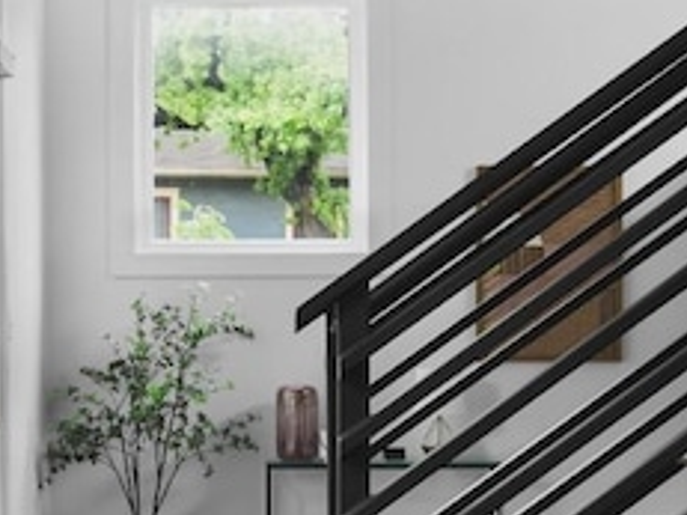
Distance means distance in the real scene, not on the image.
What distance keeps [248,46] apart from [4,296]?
1622 mm

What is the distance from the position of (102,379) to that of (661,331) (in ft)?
6.95

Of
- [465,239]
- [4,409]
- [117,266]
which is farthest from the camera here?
[117,266]

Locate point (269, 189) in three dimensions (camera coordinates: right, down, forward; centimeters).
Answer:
(-29, -27, 647)

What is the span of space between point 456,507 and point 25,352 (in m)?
3.28

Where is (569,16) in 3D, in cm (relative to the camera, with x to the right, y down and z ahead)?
(86, -91, 638)

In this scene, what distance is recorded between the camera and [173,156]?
6471 millimetres

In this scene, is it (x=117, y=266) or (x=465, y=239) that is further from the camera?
(x=117, y=266)

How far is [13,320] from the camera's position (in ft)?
18.1

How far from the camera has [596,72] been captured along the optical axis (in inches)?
250

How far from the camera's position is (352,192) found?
6448 millimetres

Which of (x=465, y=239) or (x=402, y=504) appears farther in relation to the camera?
(x=402, y=504)

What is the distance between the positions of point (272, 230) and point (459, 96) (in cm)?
88

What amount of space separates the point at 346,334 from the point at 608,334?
395mm

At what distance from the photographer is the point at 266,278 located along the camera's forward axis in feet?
20.8

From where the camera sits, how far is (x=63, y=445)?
5966 millimetres

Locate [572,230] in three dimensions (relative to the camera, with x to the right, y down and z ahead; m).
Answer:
(0.87, -0.10, 6.34)

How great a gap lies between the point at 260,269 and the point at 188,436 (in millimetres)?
718

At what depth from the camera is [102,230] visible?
6313 millimetres

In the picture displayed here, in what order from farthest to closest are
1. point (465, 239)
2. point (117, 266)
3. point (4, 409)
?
point (117, 266), point (4, 409), point (465, 239)

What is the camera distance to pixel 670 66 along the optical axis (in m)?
2.68

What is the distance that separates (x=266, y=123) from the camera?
21.1ft

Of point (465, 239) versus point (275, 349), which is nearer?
point (465, 239)
